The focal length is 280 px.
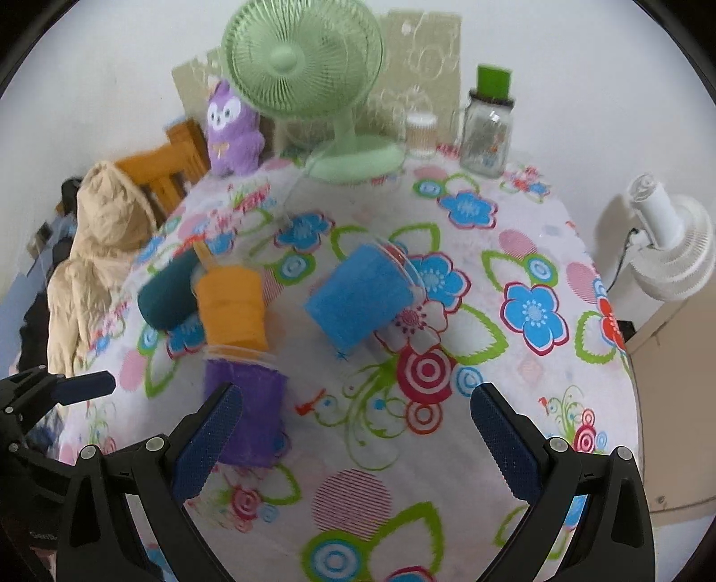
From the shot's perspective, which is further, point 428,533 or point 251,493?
point 251,493

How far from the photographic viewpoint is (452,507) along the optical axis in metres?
0.153

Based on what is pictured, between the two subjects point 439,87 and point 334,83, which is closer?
point 334,83

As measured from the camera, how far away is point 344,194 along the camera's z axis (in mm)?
382

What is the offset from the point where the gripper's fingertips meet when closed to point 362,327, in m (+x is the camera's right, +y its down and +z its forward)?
(0.004, -0.020, 0.080)

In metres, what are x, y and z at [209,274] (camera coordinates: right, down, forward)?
(-0.130, -0.028, 0.219)

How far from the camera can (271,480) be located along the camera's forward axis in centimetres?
17.9

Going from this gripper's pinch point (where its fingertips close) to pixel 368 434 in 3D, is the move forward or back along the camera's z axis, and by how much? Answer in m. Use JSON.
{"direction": "forward", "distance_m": 0.066}

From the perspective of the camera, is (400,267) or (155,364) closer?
(400,267)

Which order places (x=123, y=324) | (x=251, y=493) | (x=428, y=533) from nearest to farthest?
(x=428, y=533), (x=251, y=493), (x=123, y=324)

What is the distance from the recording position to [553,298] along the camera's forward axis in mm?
241

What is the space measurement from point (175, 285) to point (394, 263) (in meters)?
0.229

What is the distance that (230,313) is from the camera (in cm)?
21.0

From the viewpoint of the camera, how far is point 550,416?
177mm

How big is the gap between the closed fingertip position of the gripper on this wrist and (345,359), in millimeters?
106

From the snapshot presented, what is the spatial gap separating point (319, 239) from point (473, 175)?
276mm

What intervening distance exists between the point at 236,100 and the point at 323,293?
455 millimetres

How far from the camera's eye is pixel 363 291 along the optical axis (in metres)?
0.202

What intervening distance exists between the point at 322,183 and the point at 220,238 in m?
0.180

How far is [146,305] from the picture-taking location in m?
0.242

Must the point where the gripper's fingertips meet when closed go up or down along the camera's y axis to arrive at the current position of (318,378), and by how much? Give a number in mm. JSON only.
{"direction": "down", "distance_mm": 25}

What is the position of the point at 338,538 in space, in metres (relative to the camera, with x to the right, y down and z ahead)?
(-0.012, 0.170, 0.148)

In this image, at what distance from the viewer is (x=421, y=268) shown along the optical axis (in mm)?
283

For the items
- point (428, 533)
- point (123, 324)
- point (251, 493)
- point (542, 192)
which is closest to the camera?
point (428, 533)

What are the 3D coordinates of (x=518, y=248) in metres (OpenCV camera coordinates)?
(0.195, -0.069, 0.285)

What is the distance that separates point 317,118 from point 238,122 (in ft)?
0.658

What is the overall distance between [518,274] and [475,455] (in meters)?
0.194
